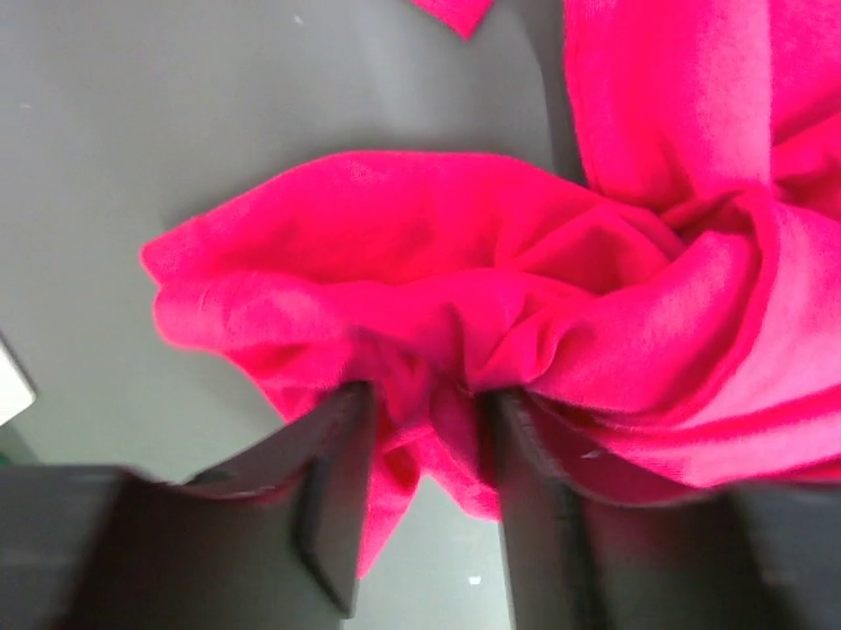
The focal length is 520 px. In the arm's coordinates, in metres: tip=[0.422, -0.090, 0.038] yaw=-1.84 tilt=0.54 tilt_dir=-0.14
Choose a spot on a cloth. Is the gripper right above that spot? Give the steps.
Cloth: at (661, 301)
Spot straight below the gripper: (430, 381)
Gap right in the picture: about 0.050 m
Gap up in the picture: about 0.037 m
Picture right, in the arm's axes = (cos(yaw), sin(yaw)) = (cos(-1.84), sin(-1.84)) = (-0.266, -0.964)
Picture up, in the arm's axes = (-sin(yaw), cos(yaw)) = (0.964, -0.266)
Move = gap right * picture right + gap up * picture up = 0.050 * (-0.266, -0.964) + 0.037 * (0.964, -0.266) = (0.022, -0.058) m
New position = tip + move = (0.422, -0.090) + (0.022, -0.058) = (0.444, -0.148) m
Distance to move = sqrt(0.022^2 + (-0.058)^2) = 0.062 m
Lined up (within 0.02 m)? 0.062 >= 0.02, so no
